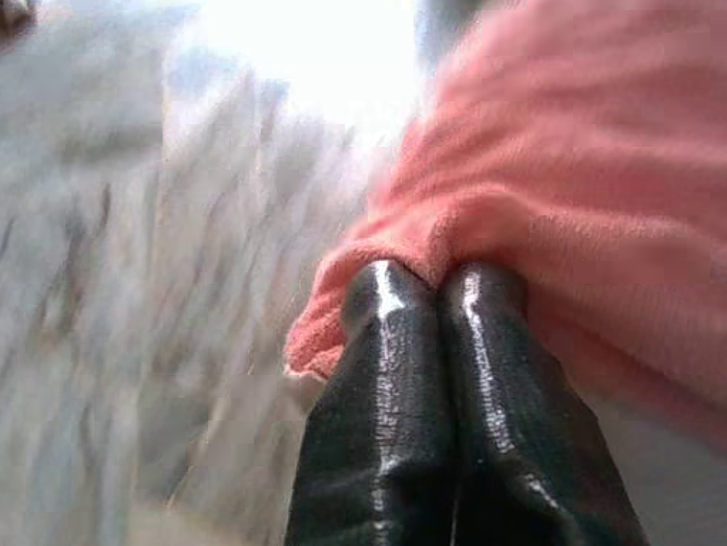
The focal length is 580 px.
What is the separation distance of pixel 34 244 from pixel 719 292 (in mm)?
904

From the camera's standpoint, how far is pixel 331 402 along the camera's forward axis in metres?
0.066

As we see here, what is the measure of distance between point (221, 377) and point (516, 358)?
0.579 m

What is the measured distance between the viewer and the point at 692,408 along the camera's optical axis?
0.078m

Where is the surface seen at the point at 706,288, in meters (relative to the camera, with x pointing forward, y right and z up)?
(0.081, 0.050, -0.002)

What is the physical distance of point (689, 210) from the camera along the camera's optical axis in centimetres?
9.6

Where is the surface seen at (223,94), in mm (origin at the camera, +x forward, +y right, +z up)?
(915, -221, 281)

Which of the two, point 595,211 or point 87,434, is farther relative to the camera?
point 87,434

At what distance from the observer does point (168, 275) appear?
0.721 m

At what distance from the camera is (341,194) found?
709 millimetres

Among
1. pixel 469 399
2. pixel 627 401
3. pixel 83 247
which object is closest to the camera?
pixel 469 399

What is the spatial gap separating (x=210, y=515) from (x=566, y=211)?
1.699 ft

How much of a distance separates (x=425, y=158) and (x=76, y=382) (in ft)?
2.106

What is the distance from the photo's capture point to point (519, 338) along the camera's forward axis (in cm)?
6.9

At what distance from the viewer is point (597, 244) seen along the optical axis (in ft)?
0.290

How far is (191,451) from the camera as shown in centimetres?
57.2

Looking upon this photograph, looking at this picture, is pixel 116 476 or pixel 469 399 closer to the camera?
pixel 469 399

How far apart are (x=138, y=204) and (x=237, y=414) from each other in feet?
1.246

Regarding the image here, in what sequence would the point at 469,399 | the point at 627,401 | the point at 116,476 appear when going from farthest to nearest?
the point at 116,476, the point at 627,401, the point at 469,399

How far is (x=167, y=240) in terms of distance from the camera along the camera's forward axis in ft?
2.490

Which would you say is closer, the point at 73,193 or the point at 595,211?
the point at 595,211

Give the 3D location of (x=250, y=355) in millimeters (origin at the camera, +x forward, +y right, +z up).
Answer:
(616, -119, -87)

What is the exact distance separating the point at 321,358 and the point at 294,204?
634 millimetres
